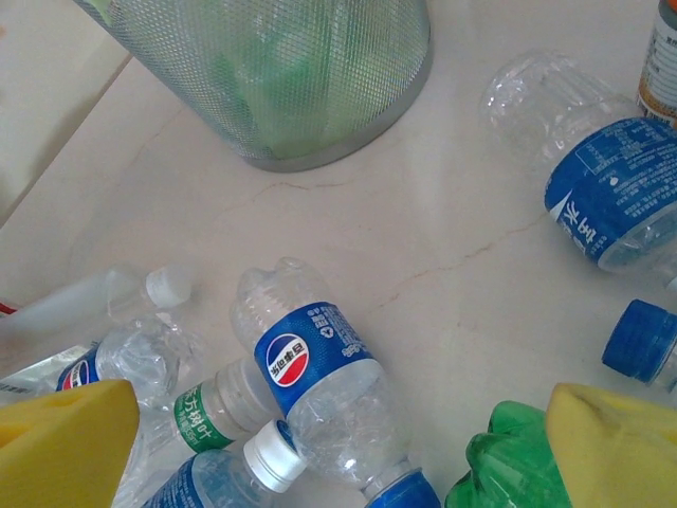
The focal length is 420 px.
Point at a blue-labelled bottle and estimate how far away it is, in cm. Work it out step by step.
Pixel: (336, 401)
Edge pixels: (286, 418), (381, 368)
Span in pixels = sqrt((381 - 286)^2 + (418 - 368)^2) = 107 px
Physical span: about 5.3 cm
Distance = focal length * physical span / span in pixels = 420 * 5.3 / 107 = 20.8 cm
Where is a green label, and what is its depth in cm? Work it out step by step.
Pixel: (198, 431)
Edge pixels: (183, 394), (212, 448)
Span in pixels = sqrt((212 - 183)^2 + (448 - 394)^2) = 61 px
Physical span: about 3.5 cm
Distance = focal length * physical span / span in pixels = 420 * 3.5 / 61 = 24.1 cm
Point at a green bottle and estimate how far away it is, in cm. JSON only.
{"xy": [513, 473], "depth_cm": 15.4}
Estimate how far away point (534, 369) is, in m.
0.214
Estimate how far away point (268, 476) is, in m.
0.203
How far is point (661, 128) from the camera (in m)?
0.187
